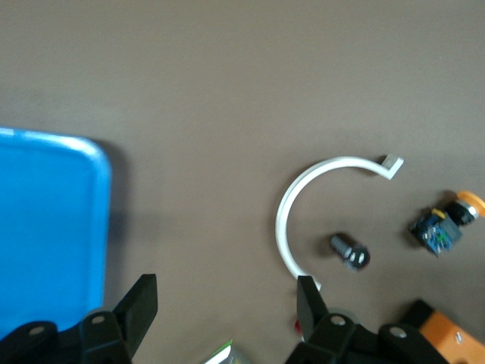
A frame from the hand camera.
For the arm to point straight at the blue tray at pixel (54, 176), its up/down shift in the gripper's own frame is 2.3 inches up.
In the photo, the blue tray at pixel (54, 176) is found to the left of the gripper.
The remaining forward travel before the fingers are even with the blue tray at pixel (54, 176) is 6.7 inches.
